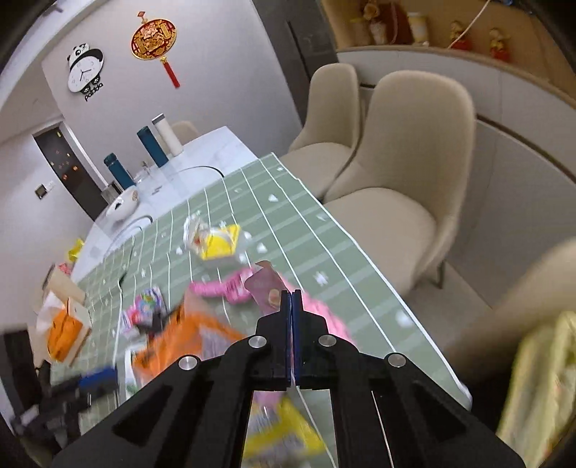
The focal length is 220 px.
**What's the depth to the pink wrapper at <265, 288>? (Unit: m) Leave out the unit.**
0.153

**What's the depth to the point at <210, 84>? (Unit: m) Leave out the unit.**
1.360

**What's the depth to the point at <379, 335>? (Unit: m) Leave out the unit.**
0.194

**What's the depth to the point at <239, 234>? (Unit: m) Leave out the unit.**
0.316

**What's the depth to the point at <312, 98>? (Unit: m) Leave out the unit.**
1.029

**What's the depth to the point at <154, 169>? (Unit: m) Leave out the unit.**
0.908

